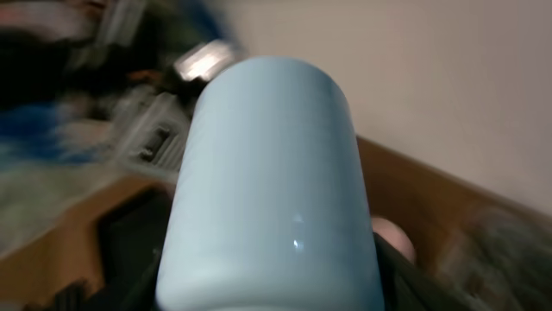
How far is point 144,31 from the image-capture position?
0.845ft

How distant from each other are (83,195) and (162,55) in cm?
84.1

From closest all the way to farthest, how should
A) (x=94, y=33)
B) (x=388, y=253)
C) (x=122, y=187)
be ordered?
(x=388, y=253), (x=94, y=33), (x=122, y=187)

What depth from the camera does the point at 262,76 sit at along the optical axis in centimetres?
9.6

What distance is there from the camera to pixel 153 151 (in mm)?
216

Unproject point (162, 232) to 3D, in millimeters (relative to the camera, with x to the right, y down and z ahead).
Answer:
(-261, 185, 657)

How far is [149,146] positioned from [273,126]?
16.1 centimetres

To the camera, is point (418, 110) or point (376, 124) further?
point (376, 124)

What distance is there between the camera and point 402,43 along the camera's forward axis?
51.6 cm

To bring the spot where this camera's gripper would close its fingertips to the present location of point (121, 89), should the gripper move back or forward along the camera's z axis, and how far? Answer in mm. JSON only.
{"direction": "forward", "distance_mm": 162}

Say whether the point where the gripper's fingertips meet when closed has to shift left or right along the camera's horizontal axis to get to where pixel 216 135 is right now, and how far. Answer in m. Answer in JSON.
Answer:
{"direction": "left", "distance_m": 0.017}

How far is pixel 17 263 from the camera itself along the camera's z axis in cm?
84.7

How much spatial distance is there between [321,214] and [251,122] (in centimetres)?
3.4

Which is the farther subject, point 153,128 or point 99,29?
point 99,29

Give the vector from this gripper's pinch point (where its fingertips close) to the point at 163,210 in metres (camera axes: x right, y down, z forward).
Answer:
(-0.282, 0.109, 0.621)

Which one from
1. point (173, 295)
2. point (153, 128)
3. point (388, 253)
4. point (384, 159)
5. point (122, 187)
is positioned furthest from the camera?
point (122, 187)

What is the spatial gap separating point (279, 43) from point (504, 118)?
604 millimetres

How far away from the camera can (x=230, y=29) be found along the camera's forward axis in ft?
3.339

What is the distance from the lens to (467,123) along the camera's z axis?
48.9cm

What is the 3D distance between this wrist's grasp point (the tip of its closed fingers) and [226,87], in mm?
60

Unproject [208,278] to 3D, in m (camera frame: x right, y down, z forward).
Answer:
(-0.014, 0.027, 0.061)

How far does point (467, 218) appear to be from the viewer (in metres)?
0.494

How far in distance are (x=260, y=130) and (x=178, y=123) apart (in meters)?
0.153

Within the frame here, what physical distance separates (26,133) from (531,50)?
1.094 metres

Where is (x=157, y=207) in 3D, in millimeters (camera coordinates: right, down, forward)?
(-304, 141, 732)

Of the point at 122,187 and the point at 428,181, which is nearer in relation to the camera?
the point at 428,181

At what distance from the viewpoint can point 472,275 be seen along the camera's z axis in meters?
0.410
